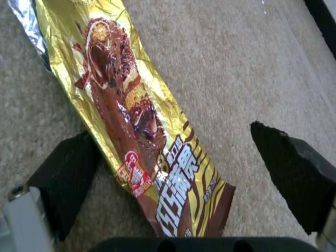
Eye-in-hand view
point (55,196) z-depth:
6.8 centimetres
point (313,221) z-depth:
7.6 centimetres
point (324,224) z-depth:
7.2 centimetres
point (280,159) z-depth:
9.4 centimetres
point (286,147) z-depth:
9.1 centimetres
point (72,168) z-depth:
7.9 centimetres
